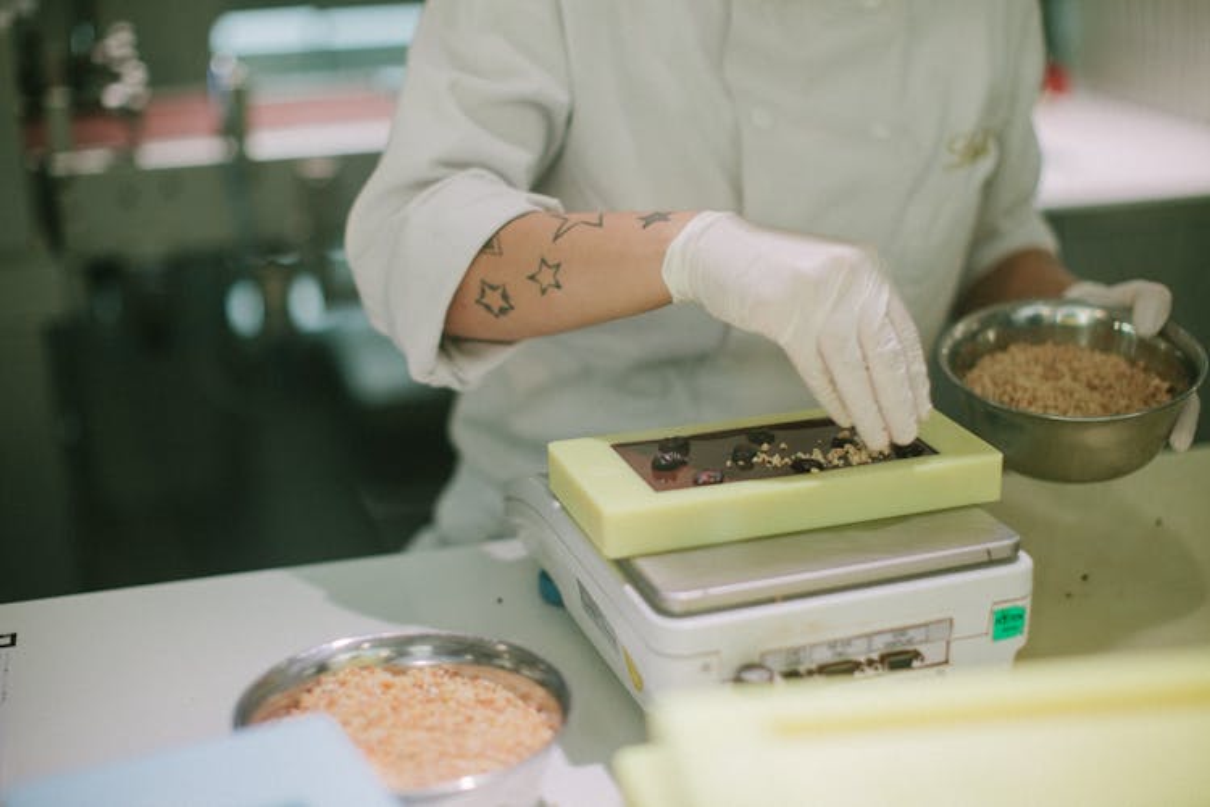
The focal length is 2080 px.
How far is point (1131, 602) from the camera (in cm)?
134.5
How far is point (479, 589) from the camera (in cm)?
136.6
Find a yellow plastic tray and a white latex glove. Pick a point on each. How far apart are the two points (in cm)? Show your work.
Yellow plastic tray: pixel (760, 501), depth ≈ 118.5 cm
White latex glove: pixel (812, 318), depth ≈ 124.4 cm
Difference across the image ≈ 11.2 cm
Depth difference = 124.4 − 118.5 = 5.9 cm
Straight-line distance = √(difference across the image² + depth difference²) = √(11.2² + 5.9²) = 12.7 cm
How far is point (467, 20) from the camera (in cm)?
138.2
